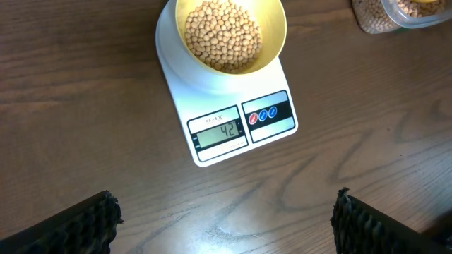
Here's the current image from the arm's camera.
The arm's lateral step to align the jaws with the bowl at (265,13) is 4.5cm right.
In the gripper's frame, the bowl sits relative to its pointing line, up or down, at 7.5cm up.
For the fingertips to be even with the display, the arm must advance 18.7cm.
The axial distance from the jaws to the bowl is 22.9cm.
The fingertips would draw level with the white scale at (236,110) after a forward move of 20.3cm.
